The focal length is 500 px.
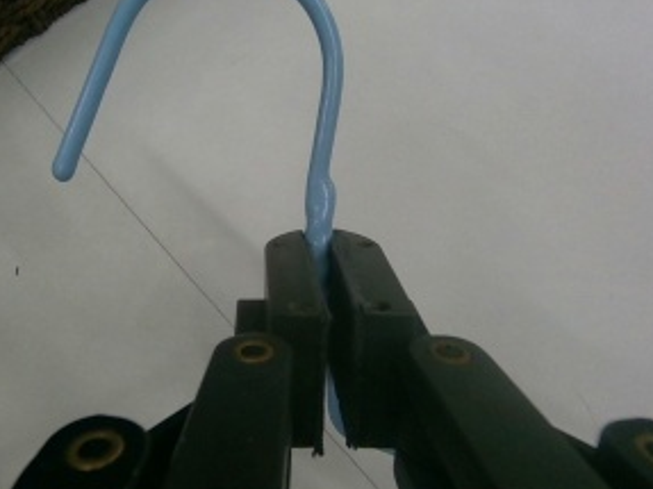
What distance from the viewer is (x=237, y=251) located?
183 mm

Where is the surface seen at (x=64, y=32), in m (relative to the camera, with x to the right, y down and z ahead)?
(-0.121, -0.098, 0.217)

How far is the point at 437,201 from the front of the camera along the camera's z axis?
0.638 feet

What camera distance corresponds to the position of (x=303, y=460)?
0.519 feet

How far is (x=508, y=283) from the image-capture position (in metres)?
0.184

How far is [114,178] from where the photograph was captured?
0.629ft

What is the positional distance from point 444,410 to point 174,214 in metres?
0.148

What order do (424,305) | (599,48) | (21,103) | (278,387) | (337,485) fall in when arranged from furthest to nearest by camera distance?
(599,48) > (21,103) > (424,305) > (337,485) > (278,387)

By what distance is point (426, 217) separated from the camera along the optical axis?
0.629ft

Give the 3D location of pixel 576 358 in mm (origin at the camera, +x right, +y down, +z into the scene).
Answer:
(83, 38, 175)

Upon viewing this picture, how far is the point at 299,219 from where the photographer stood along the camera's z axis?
0.191 m

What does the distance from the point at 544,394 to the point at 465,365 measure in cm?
11.6

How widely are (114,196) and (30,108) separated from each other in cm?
6.2

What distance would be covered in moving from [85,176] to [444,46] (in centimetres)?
16.2

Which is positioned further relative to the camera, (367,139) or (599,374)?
(367,139)

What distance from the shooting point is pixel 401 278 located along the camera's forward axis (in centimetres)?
18.2

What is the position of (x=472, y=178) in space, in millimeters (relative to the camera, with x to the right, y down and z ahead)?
(55, -25, 198)

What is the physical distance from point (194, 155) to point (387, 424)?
0.490ft

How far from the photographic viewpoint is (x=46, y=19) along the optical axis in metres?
0.213

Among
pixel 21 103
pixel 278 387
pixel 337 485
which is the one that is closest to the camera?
pixel 278 387

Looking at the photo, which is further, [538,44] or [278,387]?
[538,44]

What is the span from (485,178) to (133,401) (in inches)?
6.07
